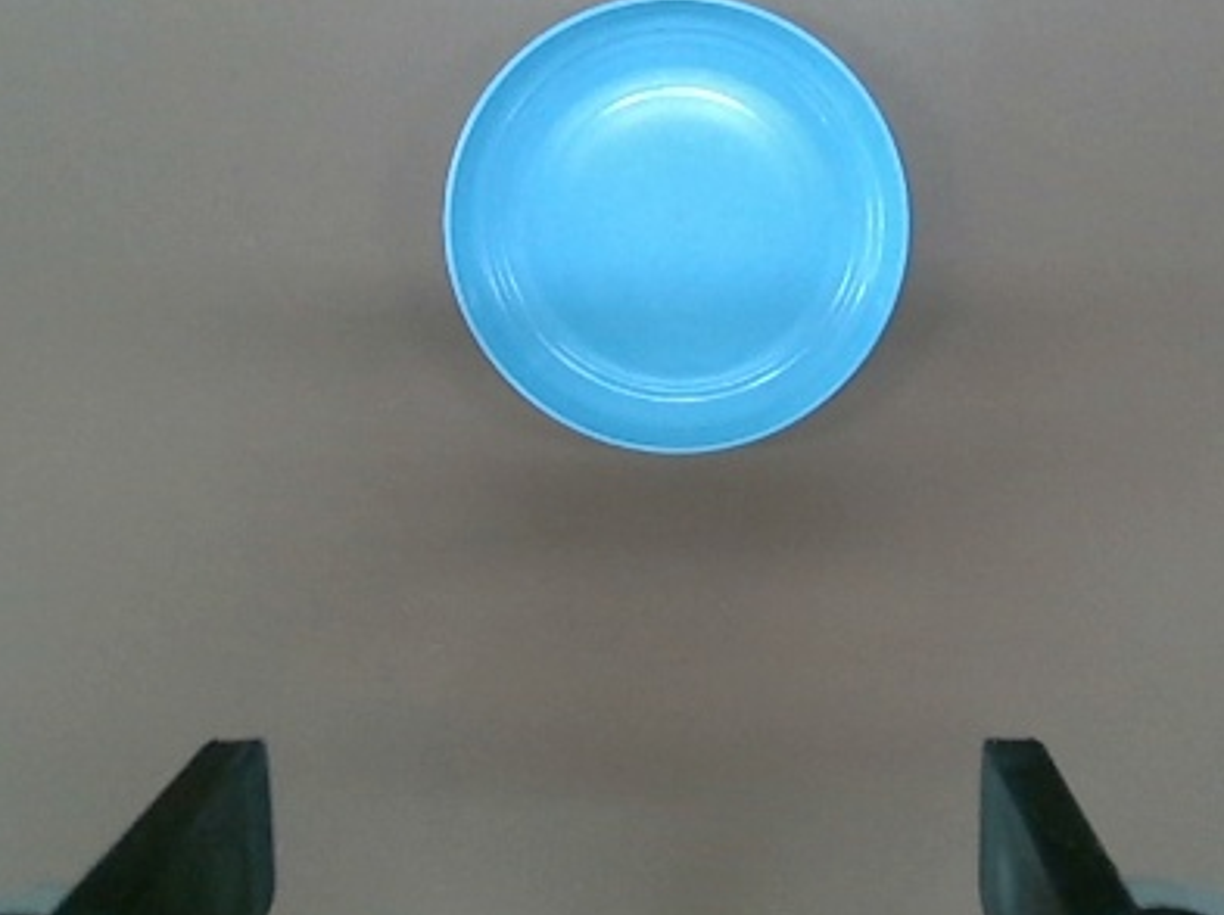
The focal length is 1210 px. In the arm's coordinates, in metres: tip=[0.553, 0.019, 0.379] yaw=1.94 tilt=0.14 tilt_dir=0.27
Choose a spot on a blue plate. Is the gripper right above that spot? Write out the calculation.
Blue plate: pixel (677, 194)
Spot straight below the gripper: (693, 252)
Gap right in the picture ≈ -0.006 m
Gap up in the picture ≈ 0.025 m
Picture right, in the arm's axes = (cos(yaw), sin(yaw)) = (cos(1.94), sin(1.94)) = (-0.361, 0.933)
Picture up, in the arm's axes = (-sin(yaw), cos(yaw)) = (-0.933, -0.361)
Move = gap right · picture right + gap up · picture up = -0.006 · (-0.361, 0.933) + 0.025 · (-0.933, -0.361) = (-0.021, -0.015) m
New position = tip + move = (0.553, 0.019) + (-0.021, -0.015) = (0.532, 0.004) m
Distance to move = √((-0.021)² + (-0.015)²) = 0.026 m
Lined up (within 0.02 m)? 0.026 ≥ 0.02, so no
